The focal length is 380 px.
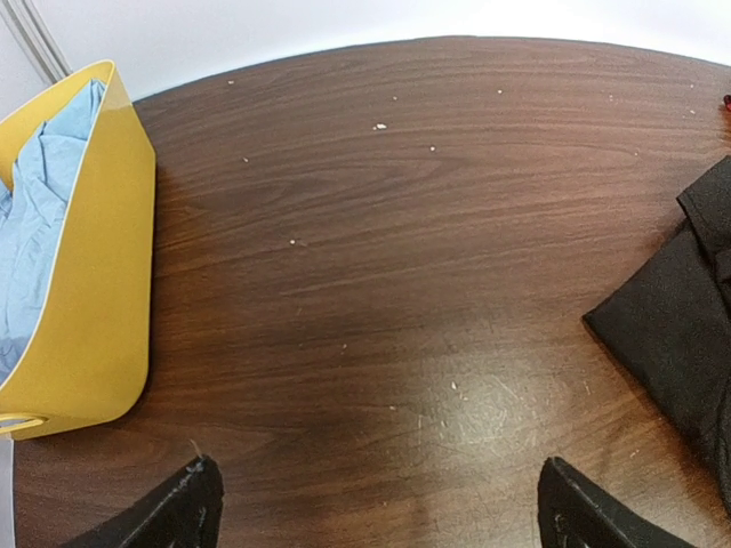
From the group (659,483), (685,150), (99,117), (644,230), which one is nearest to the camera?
(659,483)

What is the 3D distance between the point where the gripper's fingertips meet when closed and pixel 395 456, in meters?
0.121

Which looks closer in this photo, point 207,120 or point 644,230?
point 644,230

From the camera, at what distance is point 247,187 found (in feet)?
1.010

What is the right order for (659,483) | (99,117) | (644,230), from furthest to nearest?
1. (644,230)
2. (99,117)
3. (659,483)

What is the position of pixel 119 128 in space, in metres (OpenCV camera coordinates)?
(-0.199, -0.122, 0.236)

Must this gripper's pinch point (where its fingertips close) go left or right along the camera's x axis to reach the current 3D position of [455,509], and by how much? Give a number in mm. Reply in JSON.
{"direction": "right", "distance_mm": 44}

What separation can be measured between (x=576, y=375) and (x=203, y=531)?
22.1 centimetres

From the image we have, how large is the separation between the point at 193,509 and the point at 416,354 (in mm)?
172

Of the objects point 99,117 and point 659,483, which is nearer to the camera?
point 659,483

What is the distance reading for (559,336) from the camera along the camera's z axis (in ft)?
0.757

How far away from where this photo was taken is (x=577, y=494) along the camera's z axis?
0.071 metres

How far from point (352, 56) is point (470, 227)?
279 millimetres

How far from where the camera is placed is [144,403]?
0.225m

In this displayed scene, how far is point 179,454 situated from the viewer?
8.23 inches

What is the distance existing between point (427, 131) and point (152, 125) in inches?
12.51

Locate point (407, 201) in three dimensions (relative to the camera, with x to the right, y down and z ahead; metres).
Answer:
(0.024, -0.064, 0.288)

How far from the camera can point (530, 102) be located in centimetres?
34.3

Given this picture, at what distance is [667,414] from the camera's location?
193 millimetres

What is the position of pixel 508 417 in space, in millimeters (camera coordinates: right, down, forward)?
(79, 78, 210)

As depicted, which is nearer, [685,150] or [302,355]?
[302,355]

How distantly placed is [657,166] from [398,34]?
34.6 centimetres

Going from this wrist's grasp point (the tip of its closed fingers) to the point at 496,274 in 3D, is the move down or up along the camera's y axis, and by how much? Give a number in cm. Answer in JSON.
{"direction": "up", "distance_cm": 6.0}

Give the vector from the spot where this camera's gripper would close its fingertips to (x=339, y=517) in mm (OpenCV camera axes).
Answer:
(-21, 78, 97)

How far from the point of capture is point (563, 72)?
37.3 centimetres

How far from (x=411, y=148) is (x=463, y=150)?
0.044 meters

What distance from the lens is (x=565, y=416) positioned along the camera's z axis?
20.7 centimetres
